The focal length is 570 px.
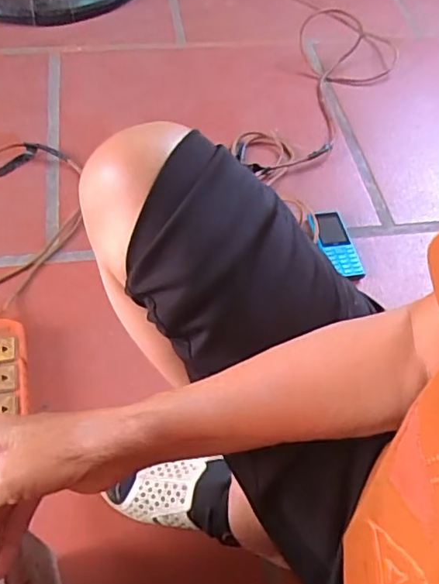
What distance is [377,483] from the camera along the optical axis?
1.138 feet

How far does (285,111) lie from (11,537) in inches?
35.03

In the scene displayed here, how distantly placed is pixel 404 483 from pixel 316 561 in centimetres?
14.4

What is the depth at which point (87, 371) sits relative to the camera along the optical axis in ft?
2.382

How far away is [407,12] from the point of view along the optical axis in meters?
1.293

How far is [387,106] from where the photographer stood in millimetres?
1061

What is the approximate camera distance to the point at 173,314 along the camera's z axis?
0.382m

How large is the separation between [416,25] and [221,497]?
44.99 inches

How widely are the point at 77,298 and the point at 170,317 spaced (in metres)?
0.423

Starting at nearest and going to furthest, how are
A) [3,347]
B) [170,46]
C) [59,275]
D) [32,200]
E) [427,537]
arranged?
[427,537], [3,347], [59,275], [32,200], [170,46]

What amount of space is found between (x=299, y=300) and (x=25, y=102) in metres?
0.782

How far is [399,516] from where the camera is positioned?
0.324m

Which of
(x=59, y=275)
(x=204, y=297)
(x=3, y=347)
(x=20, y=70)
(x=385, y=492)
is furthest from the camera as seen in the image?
(x=20, y=70)

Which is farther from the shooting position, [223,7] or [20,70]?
[223,7]

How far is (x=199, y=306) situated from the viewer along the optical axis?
38.0 cm

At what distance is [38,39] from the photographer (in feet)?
3.687

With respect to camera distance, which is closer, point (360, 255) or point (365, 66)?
point (360, 255)

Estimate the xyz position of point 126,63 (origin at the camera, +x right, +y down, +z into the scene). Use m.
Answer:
(-0.185, -0.453, 1.095)

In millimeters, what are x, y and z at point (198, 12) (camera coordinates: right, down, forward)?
(-47, -626, 1236)

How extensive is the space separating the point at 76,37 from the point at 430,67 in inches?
28.75

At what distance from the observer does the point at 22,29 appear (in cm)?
112.3

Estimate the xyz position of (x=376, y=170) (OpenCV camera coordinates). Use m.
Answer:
(0.268, -0.209, 0.967)

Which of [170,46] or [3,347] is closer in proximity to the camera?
[3,347]
